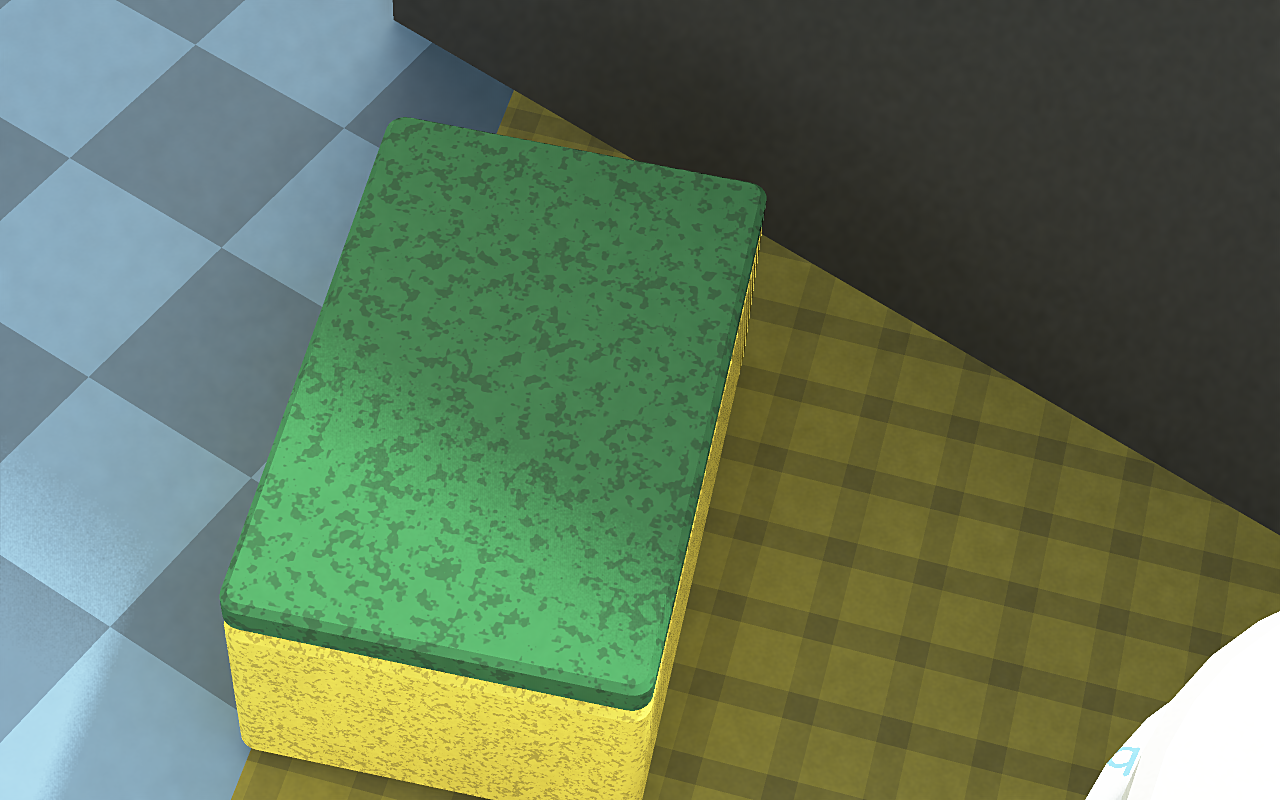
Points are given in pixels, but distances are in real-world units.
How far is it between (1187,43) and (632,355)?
86mm

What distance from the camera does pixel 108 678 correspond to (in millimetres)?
361

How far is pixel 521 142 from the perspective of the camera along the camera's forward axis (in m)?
0.372

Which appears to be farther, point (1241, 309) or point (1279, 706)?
point (1241, 309)

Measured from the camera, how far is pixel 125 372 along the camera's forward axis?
0.393 m

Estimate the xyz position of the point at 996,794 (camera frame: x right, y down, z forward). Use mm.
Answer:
(51, 56, 358)

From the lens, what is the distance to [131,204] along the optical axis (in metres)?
0.413

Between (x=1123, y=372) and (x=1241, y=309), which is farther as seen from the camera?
(x=1123, y=372)

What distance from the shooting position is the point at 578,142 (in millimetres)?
426

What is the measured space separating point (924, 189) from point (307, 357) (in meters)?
0.100

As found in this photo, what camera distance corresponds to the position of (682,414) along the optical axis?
34.4cm

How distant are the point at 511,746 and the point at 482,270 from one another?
68mm

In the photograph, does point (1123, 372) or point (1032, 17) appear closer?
point (1032, 17)

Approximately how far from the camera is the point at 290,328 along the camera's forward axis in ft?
1.312

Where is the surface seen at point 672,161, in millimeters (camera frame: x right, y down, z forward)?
(5, -40, 418)

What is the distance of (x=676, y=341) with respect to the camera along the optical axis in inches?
13.85

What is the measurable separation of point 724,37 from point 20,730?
14.8 cm

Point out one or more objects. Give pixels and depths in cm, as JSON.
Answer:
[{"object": "sponge", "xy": [495, 469], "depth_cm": 33.7}]
